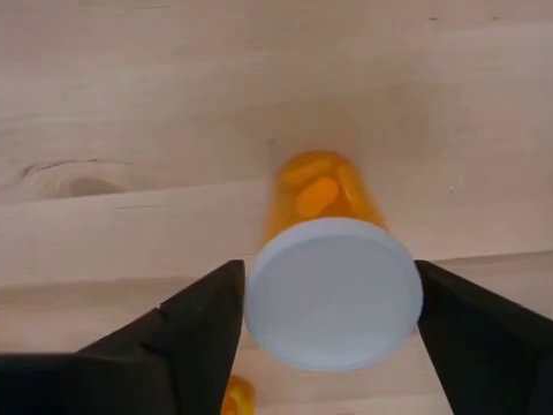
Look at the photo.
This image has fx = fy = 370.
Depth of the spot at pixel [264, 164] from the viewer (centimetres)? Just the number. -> 14.6
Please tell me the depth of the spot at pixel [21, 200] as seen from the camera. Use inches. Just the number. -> 6.2
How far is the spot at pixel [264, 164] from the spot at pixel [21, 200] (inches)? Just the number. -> 4.0
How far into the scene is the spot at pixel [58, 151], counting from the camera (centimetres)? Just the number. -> 14.8
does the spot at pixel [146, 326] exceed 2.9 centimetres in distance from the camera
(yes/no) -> Yes
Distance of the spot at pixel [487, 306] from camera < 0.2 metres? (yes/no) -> Yes
